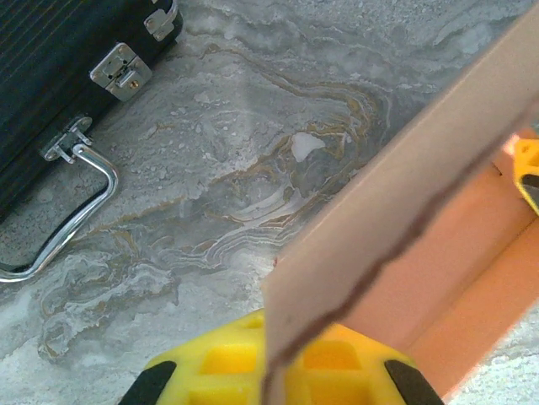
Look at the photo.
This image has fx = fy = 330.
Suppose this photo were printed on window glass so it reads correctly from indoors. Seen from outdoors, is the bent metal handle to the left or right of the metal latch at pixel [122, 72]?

Right.

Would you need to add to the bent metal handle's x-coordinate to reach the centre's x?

Yes.

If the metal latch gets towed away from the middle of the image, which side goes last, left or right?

Right.

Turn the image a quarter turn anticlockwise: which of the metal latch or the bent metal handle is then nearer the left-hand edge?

The metal latch.

